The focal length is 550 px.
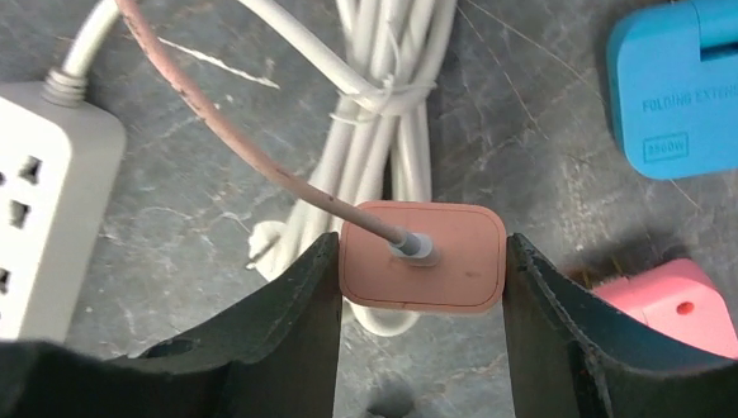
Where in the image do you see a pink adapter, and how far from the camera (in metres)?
(671, 309), 0.171 metres

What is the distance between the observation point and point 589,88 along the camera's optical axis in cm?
18.9

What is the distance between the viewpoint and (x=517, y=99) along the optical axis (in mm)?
196

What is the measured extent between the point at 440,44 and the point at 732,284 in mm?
140

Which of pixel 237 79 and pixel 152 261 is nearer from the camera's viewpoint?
pixel 237 79

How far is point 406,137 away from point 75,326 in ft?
0.606

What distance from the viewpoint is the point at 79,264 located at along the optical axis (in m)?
0.254

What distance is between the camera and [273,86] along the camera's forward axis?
0.219 meters

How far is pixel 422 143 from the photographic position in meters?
0.195

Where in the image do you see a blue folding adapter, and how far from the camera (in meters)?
(722, 81), 0.157 meters

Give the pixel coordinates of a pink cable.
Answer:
[213, 119]

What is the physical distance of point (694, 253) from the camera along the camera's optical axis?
193 mm

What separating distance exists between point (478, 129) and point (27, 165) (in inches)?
6.67

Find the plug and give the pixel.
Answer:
[422, 259]

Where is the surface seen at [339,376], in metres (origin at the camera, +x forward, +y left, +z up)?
(0.242, 0.012, -0.072)

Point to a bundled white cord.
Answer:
(397, 67)

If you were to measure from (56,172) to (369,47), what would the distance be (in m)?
0.129

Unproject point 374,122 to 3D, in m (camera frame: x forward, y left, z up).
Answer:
(0.179, -0.002, 0.028)

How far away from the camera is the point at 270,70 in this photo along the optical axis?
217 mm

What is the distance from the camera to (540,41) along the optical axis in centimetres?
19.0

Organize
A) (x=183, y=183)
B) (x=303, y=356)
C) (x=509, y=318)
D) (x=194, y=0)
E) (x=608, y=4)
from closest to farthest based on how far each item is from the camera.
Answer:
(x=303, y=356), (x=509, y=318), (x=608, y=4), (x=194, y=0), (x=183, y=183)

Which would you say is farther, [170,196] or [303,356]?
[170,196]
